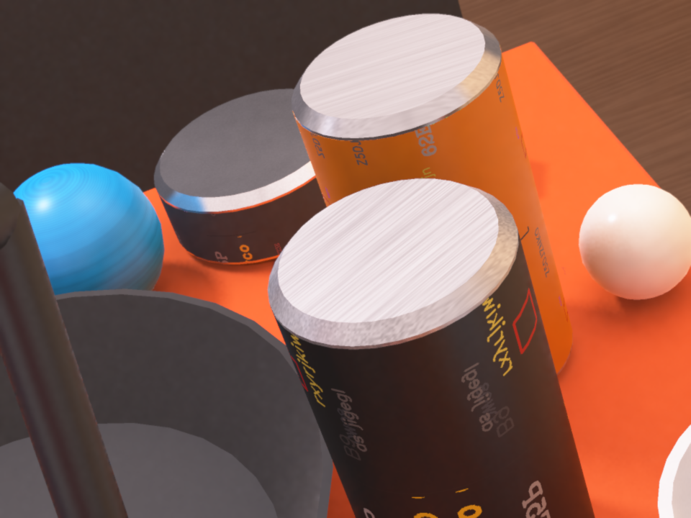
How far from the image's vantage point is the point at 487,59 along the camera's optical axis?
44.4 cm

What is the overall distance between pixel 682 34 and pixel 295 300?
2.028 m

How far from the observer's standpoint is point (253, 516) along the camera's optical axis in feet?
1.606

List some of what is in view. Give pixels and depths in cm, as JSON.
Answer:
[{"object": "ball", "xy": [93, 229], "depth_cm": 56.2}]

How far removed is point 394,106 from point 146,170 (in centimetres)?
48.2

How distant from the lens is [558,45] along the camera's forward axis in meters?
2.377

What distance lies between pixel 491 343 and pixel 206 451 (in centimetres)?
18.1

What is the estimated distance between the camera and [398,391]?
0.366m

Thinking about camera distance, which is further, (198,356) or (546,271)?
(198,356)

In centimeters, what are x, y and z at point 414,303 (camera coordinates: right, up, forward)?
(1.7, -1.1, 35.9)

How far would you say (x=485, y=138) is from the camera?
443 millimetres

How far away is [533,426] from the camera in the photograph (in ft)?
1.276

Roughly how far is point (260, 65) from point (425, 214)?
508 mm

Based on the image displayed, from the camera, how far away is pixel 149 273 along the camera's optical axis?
0.581 m

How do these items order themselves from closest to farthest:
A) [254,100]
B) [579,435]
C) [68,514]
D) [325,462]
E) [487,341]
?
[68,514], [487,341], [325,462], [579,435], [254,100]

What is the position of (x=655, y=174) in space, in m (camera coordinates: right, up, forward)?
(0.420, 0.115, 2.036)

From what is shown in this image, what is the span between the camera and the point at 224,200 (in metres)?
0.590

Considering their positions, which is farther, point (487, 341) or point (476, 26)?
point (476, 26)
